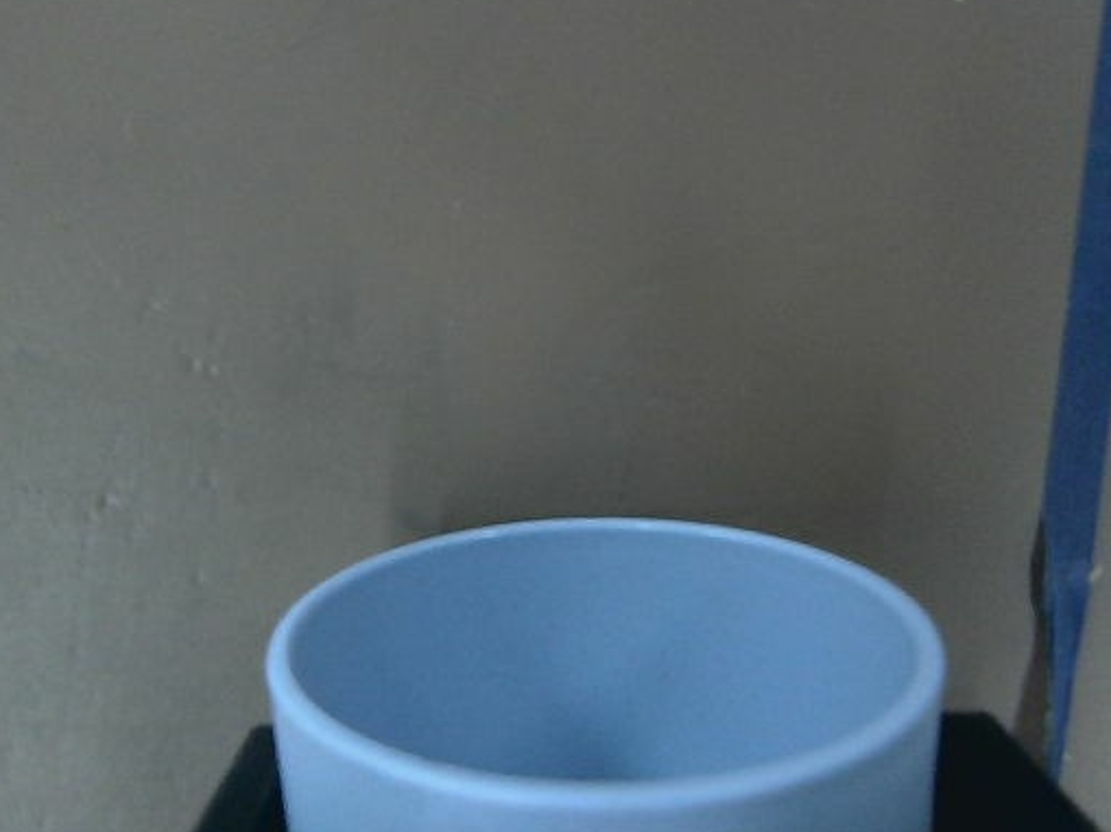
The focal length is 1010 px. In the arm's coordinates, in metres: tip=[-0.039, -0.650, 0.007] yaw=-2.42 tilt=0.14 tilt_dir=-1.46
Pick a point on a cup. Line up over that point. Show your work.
Cup: at (601, 704)
Going straight down, the gripper lands at: (614, 739)
Gap right in the picture ≈ -0.003 m
Gap up in the picture ≈ 0.008 m
Picture right, in the arm's axes = (cos(yaw), sin(yaw)) = (cos(-2.42), sin(-2.42)) = (-0.751, -0.661)
Picture up, in the arm's axes = (-sin(yaw), cos(yaw)) = (0.661, -0.751)
Move = gap right × picture right + gap up × picture up = -0.003 × (-0.751, -0.661) + 0.008 × (0.661, -0.751) = (0.008, -0.004) m
Target = tip + move = (-0.039, -0.650) + (0.008, -0.004) = (-0.031, -0.654) m
Distance to move = √(0.008² + (-0.004)²) = 0.009 m
Lined up already (within 0.02 m)? 0.009 < 0.02, so yes
